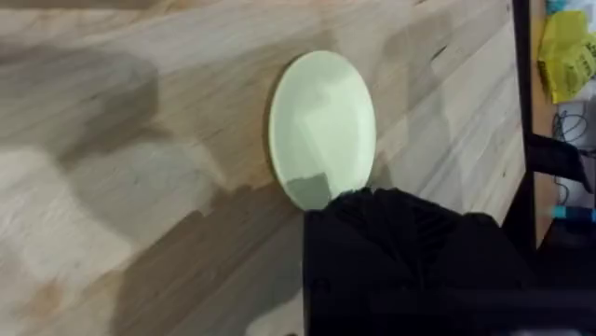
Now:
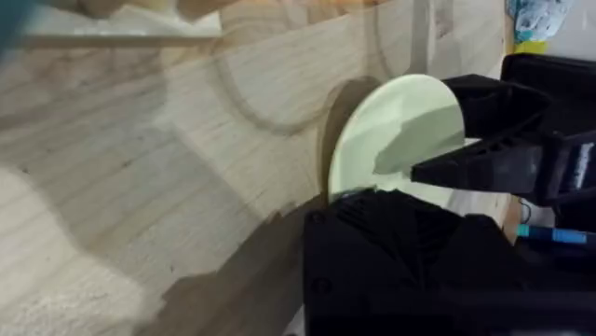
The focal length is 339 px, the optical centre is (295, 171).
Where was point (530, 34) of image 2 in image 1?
[563, 3]
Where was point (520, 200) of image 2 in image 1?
[555, 179]
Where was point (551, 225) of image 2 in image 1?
[590, 205]
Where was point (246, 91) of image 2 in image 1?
[198, 46]
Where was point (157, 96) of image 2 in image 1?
[118, 47]
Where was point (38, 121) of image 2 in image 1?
[27, 60]
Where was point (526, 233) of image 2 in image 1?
[563, 215]
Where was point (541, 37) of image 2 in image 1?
[577, 6]
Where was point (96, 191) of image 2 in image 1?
[72, 114]
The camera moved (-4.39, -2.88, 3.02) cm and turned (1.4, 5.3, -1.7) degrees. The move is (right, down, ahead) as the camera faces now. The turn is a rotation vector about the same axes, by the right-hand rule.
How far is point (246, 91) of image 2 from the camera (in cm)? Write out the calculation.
Match in image 1: (198, 46)
Lens distortion: small
Without the rotation = (198, 46) rotated by (-1.4, -5.3, 1.7) degrees = (168, 48)
Parallax in x = 168 - 246 = -78 px
Pixels from centre = 168 - 295 = -127 px
Depth = (focal length · move right - pixels from centre · move ahead) / parallax = (339 · (-4.39) - (-127) · 3.02) / (-78) = (-1488.21 - (-383.54)) / (-78) = -1104.67 / (-78) = 14.2 cm
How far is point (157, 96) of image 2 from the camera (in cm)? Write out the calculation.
Match in image 1: (118, 47)
Lens distortion: small
Without the rotation = (118, 47) rotated by (-1.4, -5.3, 1.7) degrees = (82, 44)
Parallax in x = 82 - 157 = -75 px
Pixels from centre = 82 - 295 = -213 px
Depth = (focal length · move right - pixels from centre · move ahead) / parallax = (339 · (-4.39) - (-213) · 3.02) / (-75) = (-1488.21 - (-643.26)) / (-75) = -844.95 / (-75) = 11.3 cm
